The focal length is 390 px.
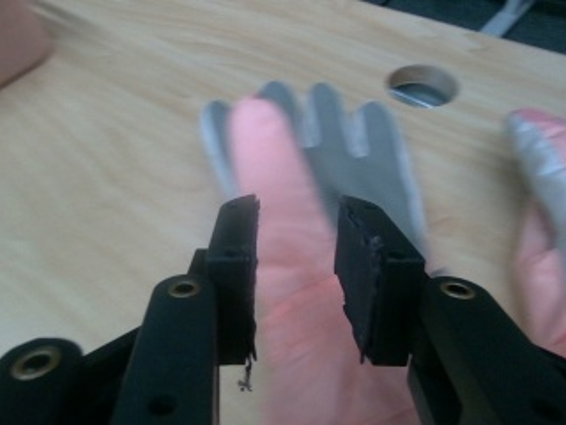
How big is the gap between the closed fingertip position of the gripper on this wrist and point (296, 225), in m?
0.053

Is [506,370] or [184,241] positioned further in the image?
[184,241]

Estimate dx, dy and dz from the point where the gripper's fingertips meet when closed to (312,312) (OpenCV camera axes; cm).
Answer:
(1.0, 3.1, 4.0)

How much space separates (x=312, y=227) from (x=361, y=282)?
0.265 feet

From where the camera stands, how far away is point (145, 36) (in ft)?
1.137

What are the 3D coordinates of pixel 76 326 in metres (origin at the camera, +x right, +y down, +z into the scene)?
(-0.105, 0.058, 0.188)

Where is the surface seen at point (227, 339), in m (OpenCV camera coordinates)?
(-0.012, 0.026, 0.079)

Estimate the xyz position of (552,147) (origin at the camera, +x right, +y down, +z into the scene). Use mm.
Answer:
(122, -29, 182)

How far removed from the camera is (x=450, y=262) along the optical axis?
0.202 meters

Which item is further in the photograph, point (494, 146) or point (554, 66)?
point (554, 66)

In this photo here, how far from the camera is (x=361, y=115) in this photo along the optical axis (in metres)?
0.239

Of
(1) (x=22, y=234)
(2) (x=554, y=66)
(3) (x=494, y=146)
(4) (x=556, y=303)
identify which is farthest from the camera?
(2) (x=554, y=66)

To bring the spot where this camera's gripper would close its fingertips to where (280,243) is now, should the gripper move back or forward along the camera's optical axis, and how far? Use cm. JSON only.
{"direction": "forward", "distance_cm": 5.0}

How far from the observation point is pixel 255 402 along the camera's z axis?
0.166 metres

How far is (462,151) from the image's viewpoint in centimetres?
24.6

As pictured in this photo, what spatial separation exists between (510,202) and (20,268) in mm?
280

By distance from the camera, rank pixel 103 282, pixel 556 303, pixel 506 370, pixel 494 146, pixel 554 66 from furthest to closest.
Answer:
1. pixel 554 66
2. pixel 494 146
3. pixel 103 282
4. pixel 556 303
5. pixel 506 370

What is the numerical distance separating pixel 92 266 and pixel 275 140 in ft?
0.409

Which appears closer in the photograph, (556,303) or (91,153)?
(556,303)

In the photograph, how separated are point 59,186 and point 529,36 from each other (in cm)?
159.6

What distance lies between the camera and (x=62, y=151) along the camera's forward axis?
264 mm

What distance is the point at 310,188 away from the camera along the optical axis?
0.174 meters

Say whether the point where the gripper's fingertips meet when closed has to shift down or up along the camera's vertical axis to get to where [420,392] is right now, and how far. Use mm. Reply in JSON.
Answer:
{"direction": "down", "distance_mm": 24}

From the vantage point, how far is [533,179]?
0.606 feet

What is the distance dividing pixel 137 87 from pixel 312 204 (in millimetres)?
209

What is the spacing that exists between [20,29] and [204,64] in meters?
0.154

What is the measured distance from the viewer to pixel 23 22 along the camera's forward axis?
0.988 feet
